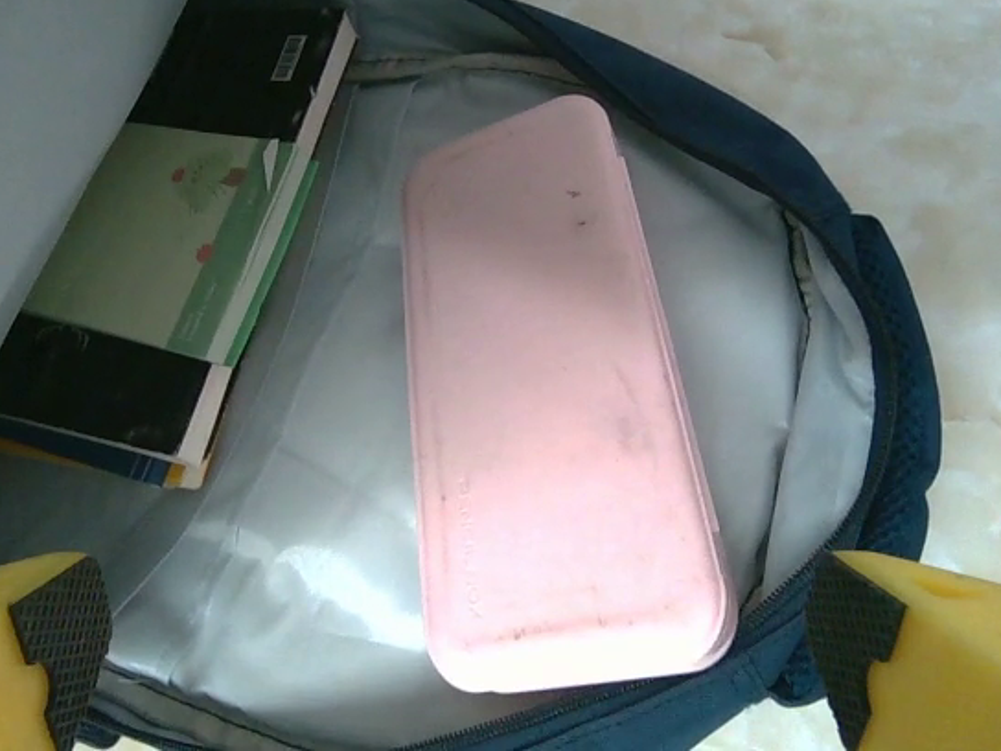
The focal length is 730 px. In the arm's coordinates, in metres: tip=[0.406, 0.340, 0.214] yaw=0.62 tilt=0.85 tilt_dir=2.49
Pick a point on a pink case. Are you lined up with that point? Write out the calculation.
Pink case: at (565, 420)
Going straight down, the gripper lands at: (601, 584)
Gap right in the image ≈ -0.008 m
Gap up in the image ≈ 0.050 m
Image right, in the arm's axes = (cos(yaw), sin(yaw)) = (cos(0.62), sin(0.62)) = (0.814, 0.581)
Image up, in the arm's axes = (-sin(yaw), cos(yaw)) = (-0.581, 0.814)
Move = gap right × image right + gap up × image up = -0.008 × (0.814, 0.581) + 0.050 × (-0.581, 0.814) = (-0.036, 0.036) m
Goal = tip + move = (0.406, 0.340) + (-0.036, 0.036) = (0.370, 0.376) m
Distance to move = √((-0.036)² + 0.036²) = 0.051 m
Lined up (within 0.02 m)? 0.051 ≥ 0.02, so no
